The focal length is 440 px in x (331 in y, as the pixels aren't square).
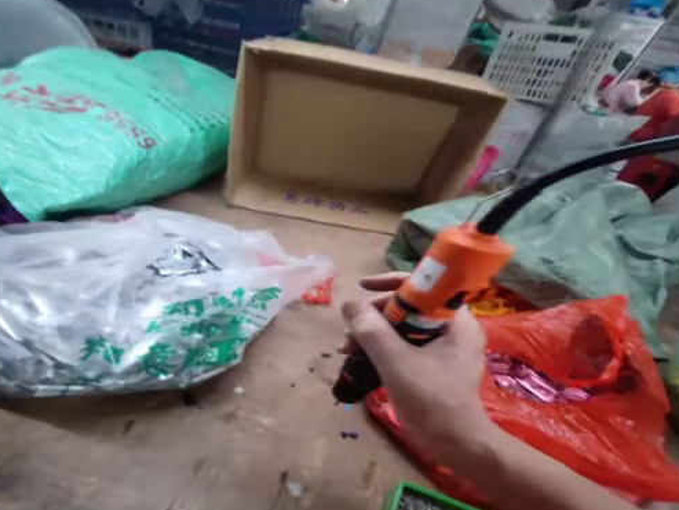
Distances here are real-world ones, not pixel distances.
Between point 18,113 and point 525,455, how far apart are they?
72.1 cm

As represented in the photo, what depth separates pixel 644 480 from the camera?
0.992ft

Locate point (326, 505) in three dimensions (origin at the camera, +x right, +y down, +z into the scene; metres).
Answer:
(-0.010, 0.287, 0.350)

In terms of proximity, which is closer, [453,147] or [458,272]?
[458,272]

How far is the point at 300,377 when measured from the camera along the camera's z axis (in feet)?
1.588

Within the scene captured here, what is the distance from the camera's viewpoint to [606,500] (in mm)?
233

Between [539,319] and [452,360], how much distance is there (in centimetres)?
24.4

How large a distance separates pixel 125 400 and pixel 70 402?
5.0 centimetres

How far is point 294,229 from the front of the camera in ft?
2.608

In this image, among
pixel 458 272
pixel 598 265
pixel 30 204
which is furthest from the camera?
pixel 598 265

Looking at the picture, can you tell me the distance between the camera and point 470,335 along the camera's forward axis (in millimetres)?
266

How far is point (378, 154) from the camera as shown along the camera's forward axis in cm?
106.5

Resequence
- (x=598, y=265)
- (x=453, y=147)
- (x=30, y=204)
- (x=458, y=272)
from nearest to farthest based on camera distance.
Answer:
1. (x=458, y=272)
2. (x=30, y=204)
3. (x=598, y=265)
4. (x=453, y=147)

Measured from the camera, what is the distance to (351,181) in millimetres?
1058

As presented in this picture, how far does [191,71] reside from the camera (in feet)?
3.417

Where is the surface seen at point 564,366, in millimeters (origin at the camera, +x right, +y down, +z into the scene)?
(227, 152, 455)

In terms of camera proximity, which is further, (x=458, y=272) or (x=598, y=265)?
(x=598, y=265)

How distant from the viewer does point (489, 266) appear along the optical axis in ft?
0.725

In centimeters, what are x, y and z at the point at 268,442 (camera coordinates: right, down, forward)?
(-6.8, 24.0, 39.3)

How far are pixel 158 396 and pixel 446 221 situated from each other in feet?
1.490

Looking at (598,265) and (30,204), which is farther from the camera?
(598,265)

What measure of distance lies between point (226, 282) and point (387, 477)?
30.3 centimetres

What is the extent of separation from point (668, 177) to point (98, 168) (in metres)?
3.629
